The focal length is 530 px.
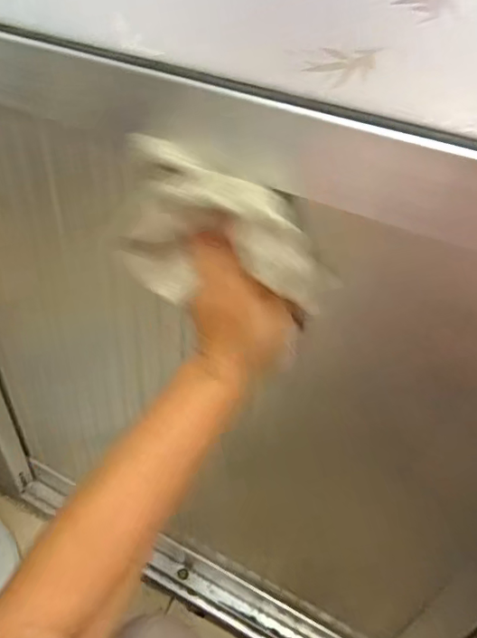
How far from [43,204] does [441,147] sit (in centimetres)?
37.2

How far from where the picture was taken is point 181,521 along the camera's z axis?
3.309 ft

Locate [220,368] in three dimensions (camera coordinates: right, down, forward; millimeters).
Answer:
(-15, 36, 431)

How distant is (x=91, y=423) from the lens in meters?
0.824

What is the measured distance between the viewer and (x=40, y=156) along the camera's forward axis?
0.459 metres

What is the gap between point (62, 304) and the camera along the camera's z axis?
0.628 m

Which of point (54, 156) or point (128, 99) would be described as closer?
point (128, 99)

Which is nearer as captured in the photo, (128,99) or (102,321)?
(128,99)

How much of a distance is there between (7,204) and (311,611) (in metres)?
0.799

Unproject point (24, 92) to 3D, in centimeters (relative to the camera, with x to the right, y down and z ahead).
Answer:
(-18.2, -19.3, 41.6)

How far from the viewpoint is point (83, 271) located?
55.7 cm

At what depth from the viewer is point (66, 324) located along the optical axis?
658 mm

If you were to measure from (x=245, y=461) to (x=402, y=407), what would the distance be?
0.299m

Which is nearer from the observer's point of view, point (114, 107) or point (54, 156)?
point (114, 107)

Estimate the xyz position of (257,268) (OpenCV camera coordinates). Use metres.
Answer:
(0.013, -0.038, 0.375)

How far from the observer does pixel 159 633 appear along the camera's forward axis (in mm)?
541

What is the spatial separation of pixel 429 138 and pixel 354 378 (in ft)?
2.302

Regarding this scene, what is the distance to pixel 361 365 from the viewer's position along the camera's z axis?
0.951 m

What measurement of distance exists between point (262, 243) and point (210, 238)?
5.7 centimetres

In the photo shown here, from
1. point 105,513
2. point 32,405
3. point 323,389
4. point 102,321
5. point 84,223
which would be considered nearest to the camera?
point 105,513

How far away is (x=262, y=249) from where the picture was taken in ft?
1.223

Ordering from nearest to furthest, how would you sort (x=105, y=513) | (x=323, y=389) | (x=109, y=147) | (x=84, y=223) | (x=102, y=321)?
(x=105, y=513) → (x=109, y=147) → (x=84, y=223) → (x=102, y=321) → (x=323, y=389)

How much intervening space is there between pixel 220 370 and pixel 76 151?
225mm
